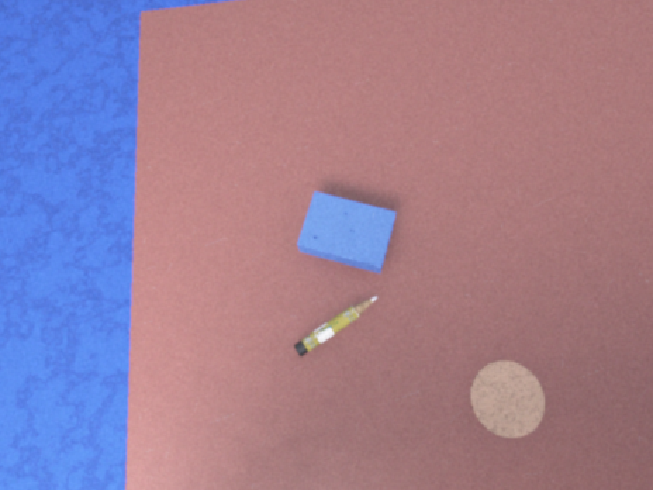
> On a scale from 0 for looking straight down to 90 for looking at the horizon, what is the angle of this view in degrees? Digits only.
17
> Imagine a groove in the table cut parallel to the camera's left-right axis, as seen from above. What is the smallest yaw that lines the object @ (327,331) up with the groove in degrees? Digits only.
33
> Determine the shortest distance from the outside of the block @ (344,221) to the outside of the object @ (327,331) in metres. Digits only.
0.034
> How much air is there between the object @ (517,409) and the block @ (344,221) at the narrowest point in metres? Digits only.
0.182
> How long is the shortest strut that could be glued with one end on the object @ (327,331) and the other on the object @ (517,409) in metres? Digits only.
0.163
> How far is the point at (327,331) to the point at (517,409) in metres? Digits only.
0.260
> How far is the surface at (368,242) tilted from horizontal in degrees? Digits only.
0
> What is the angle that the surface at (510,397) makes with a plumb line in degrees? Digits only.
90
